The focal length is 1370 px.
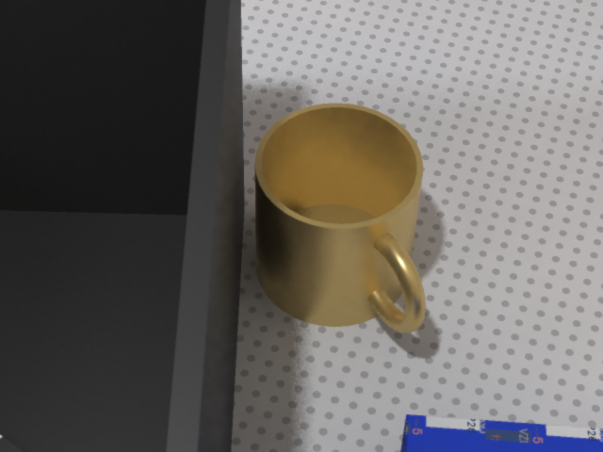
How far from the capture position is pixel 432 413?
674mm

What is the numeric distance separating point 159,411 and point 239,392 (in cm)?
4.1

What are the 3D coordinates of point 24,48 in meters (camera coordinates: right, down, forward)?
(-0.132, -0.085, 0.651)

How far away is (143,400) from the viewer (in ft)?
2.203

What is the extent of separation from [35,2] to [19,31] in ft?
0.069

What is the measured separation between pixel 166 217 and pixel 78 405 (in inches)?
4.92

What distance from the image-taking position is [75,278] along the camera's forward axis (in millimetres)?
718

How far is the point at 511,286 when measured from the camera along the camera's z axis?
0.724m

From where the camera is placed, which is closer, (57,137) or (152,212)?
(57,137)

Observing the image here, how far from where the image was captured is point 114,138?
2.294 feet

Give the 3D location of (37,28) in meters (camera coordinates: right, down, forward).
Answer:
(-0.124, -0.093, 0.641)

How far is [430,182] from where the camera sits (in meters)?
0.769

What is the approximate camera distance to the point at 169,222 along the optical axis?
74.3cm

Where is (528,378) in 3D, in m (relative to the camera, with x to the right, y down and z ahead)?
(0.114, 0.077, 0.688)

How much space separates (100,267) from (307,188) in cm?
11.8

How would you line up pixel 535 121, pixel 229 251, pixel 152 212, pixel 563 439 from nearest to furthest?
pixel 229 251, pixel 563 439, pixel 152 212, pixel 535 121

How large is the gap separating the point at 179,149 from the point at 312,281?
0.326 feet

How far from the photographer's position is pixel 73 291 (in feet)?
2.337

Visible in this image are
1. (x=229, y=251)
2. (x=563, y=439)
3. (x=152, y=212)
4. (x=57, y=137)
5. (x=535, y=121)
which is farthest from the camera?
(x=535, y=121)

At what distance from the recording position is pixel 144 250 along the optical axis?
0.730m

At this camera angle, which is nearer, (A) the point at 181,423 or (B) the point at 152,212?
(A) the point at 181,423

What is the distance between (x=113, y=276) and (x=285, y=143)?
115 mm

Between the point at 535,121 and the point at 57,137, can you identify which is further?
the point at 535,121
